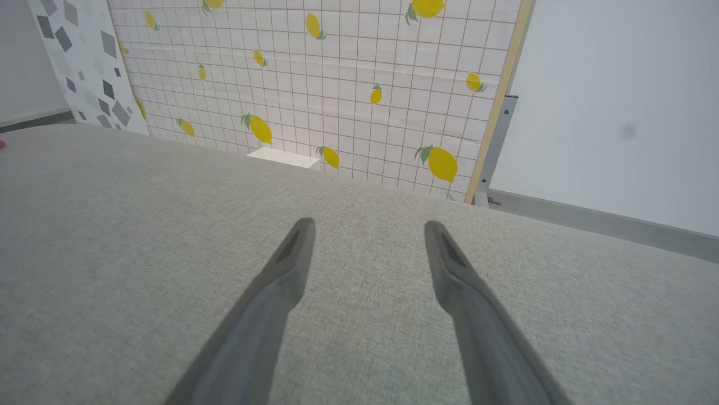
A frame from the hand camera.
Input: Going by depth from the camera, is the lemon-print grid panel located at (336,84) the nearer one relative to the surface at (117,141)? Yes or no?
Output: No.
Input: So how far away from us is the white wall located at (617,113) in this picture (meters)?
Output: Around 0.716 metres.
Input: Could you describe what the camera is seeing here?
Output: Two grey gripper fingers reach out over a wide, mostly empty grey surface. Behind it stands a white panel with a grid and yellow lemons, next to another panel with grey diamond-like shapes. A plain pale wall fills the right side.
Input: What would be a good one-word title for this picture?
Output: Emptiness
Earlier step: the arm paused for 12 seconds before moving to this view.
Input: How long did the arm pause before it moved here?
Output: It paused for 12 seconds.
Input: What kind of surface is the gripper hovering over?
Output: It is over a broad, flat grey surface with a fine speckled texture.
